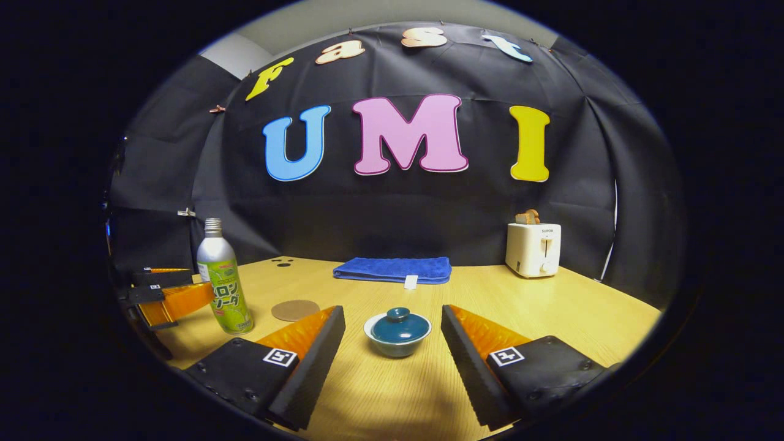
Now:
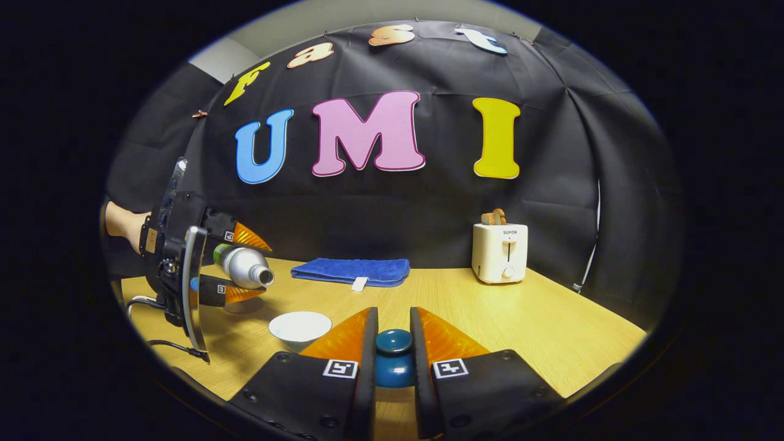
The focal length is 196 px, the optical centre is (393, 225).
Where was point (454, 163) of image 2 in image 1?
[492, 166]
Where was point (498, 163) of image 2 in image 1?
[531, 167]
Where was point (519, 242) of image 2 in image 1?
[554, 240]
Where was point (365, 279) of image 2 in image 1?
[415, 277]
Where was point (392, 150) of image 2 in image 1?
[437, 152]
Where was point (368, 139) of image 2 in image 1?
[413, 140]
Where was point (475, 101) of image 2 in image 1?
[512, 109]
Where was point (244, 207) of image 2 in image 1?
[274, 205]
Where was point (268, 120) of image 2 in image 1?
[302, 115]
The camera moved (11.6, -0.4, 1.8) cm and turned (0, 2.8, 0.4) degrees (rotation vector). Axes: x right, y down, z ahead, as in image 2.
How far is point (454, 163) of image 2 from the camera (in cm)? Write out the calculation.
Same point in image 1: (492, 166)
Lens distortion: too large to triangulate
Depth ≈ 57.5 cm
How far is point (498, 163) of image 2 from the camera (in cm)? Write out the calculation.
Same point in image 1: (531, 167)
Lens distortion: too large to triangulate
Depth ≈ 53.4 cm
